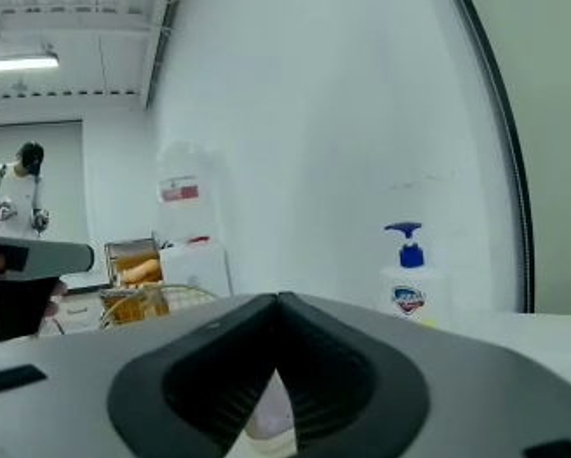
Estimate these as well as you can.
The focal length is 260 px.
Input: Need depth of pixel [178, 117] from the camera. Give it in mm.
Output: Somewhere near 1894 millimetres.
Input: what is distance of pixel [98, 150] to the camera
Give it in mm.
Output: Its depth is about 3504 millimetres.
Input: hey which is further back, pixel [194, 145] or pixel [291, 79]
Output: Pixel [194, 145] sits farther back.
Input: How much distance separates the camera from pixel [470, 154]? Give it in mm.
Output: Roughly 302 millimetres from the viewpoint.
